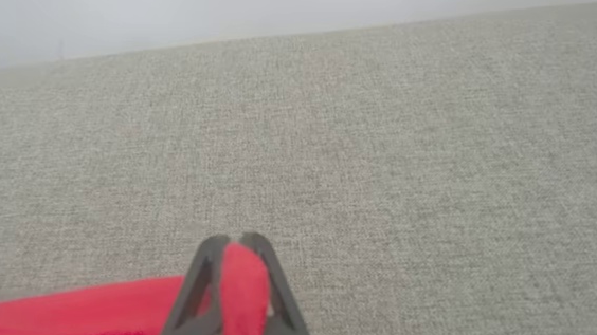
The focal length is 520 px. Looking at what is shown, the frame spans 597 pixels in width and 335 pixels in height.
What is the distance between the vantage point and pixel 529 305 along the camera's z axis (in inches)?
5.70

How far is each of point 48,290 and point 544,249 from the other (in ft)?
0.503

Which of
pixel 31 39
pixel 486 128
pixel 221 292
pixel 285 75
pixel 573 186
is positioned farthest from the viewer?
pixel 31 39

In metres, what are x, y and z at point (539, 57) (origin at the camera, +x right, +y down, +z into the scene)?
(0.109, -0.050, 0.254)

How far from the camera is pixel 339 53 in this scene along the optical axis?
0.270m

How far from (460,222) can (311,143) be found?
2.58 inches

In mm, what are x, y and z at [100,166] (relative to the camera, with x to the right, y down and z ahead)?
(-80, -1, 203)

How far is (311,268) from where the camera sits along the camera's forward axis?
15.7 centimetres

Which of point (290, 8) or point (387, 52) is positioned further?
point (290, 8)

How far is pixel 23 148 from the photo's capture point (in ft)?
0.716

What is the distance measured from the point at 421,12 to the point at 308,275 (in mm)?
344

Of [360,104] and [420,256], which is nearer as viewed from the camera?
[420,256]

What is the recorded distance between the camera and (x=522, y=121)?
0.213m

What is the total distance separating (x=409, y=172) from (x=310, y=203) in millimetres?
38

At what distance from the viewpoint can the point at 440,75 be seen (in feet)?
0.801

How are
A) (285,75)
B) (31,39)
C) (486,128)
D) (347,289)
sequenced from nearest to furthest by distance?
(347,289), (486,128), (285,75), (31,39)

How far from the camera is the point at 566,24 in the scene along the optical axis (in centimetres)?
28.3

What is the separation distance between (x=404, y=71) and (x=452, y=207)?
0.094 metres

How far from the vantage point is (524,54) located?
0.841 feet

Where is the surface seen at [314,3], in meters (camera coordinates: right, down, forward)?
(0.012, -0.130, 0.437)

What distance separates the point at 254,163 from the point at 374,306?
0.253 feet

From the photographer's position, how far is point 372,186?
7.28 inches

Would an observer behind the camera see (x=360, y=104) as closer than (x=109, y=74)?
Yes
